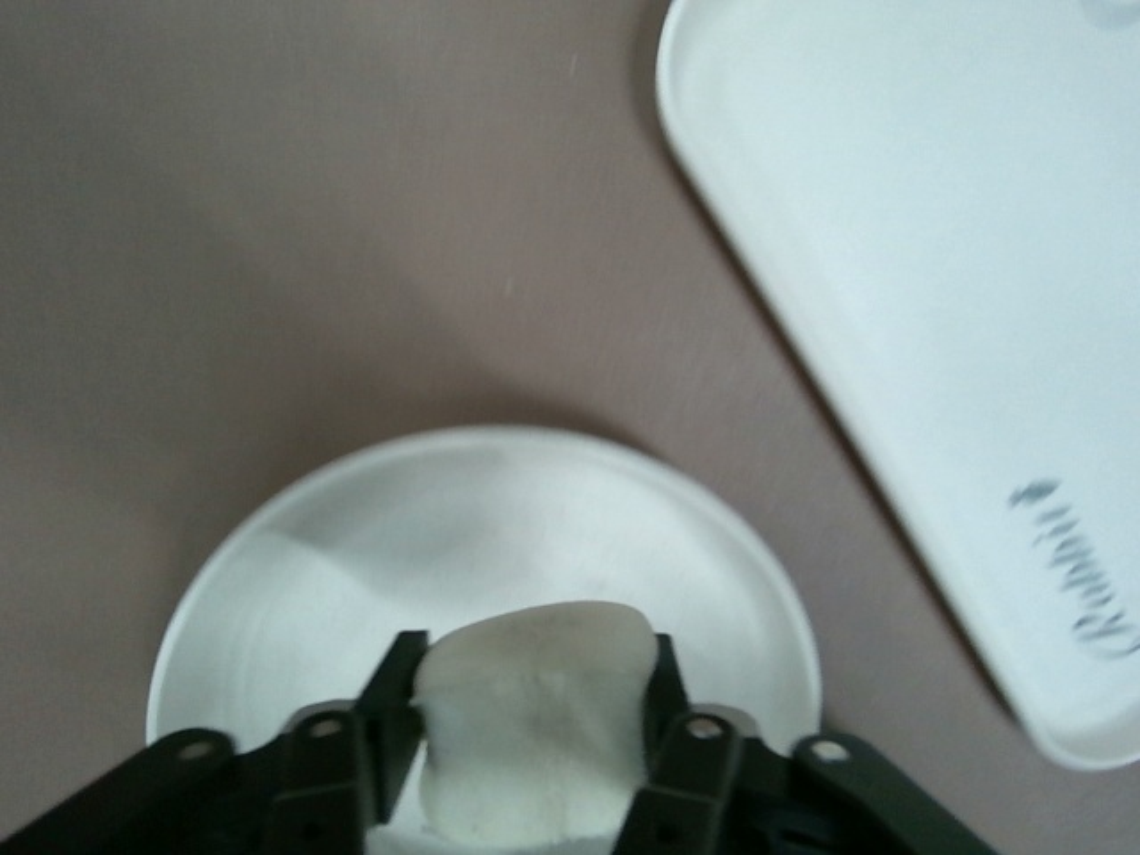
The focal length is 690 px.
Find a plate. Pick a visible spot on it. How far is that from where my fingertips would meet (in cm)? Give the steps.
Where the fingertips would meet: pixel (532, 696), depth ≈ 16.4 cm
Plate: pixel (446, 529), depth ≈ 20.4 cm
Ahead = object depth − fingertip depth = 20.4 − 16.4 = 4.0 cm
Right of the fingertips ≈ -2.8 cm
Down from the fingertips ≈ -3.4 cm
Distance = √(ahead² + right² + down²) = √(4.0² + (-2.8)² + (-3.4)²) = 5.9 cm
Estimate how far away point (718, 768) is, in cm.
10.4
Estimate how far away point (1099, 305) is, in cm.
21.1
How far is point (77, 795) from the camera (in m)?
0.099
